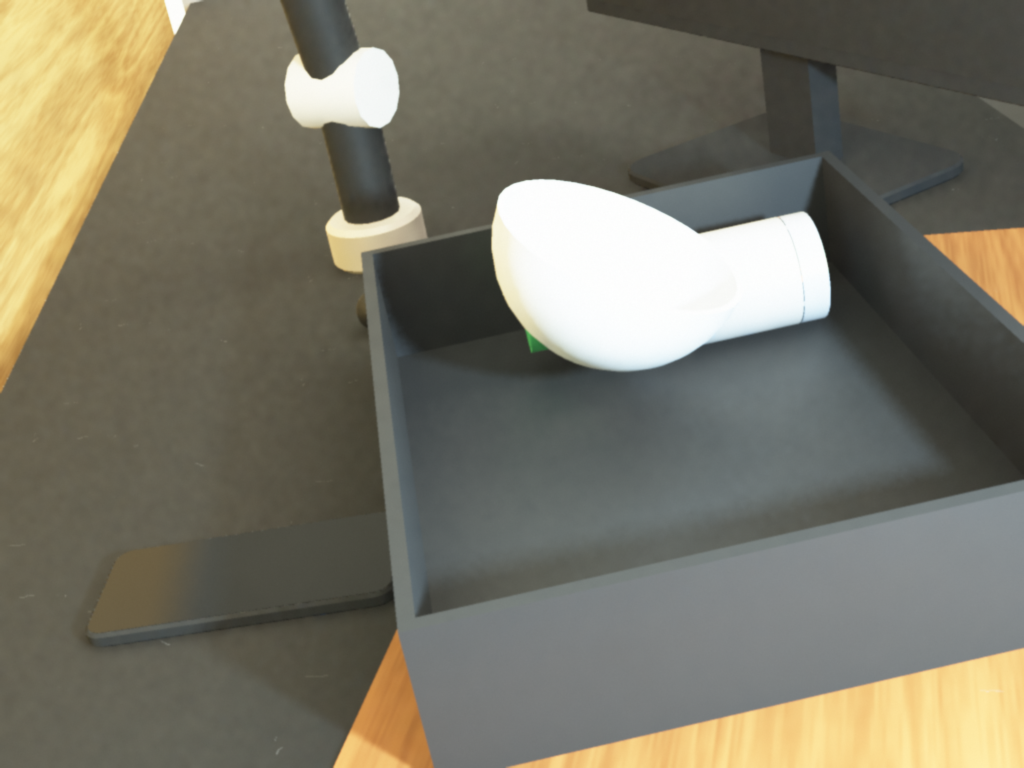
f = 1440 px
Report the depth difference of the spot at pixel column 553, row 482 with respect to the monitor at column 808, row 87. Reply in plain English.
That's about -291 mm.

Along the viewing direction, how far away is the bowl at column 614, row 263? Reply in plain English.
The camera is 820 mm from the bowl at column 614, row 263.

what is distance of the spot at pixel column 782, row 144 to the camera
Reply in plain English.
1096 mm.

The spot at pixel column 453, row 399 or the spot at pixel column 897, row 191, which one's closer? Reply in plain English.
It looks like the spot at pixel column 453, row 399 is nearer.

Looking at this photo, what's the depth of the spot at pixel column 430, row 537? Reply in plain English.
726 mm or so.

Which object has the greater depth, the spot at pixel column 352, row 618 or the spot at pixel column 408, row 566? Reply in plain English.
That would be the spot at pixel column 352, row 618.

